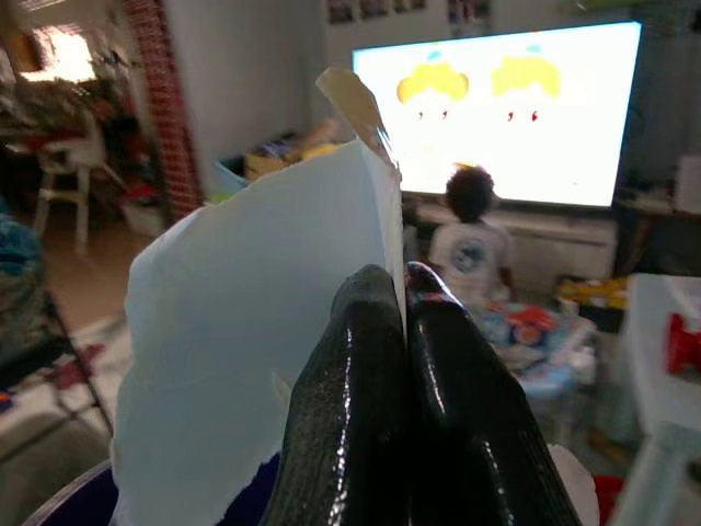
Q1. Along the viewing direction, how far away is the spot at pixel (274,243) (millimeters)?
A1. Roughly 130 mm.

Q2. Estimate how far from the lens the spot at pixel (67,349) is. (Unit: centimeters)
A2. Approximately 102.7 cm.

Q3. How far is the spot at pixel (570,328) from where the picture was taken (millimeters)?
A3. 1178 mm or so.

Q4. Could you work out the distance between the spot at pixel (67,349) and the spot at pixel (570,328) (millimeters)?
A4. approx 1249 mm

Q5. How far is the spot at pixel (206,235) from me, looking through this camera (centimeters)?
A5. Approximately 13.4 cm.

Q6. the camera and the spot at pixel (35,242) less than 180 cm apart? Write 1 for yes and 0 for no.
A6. 1

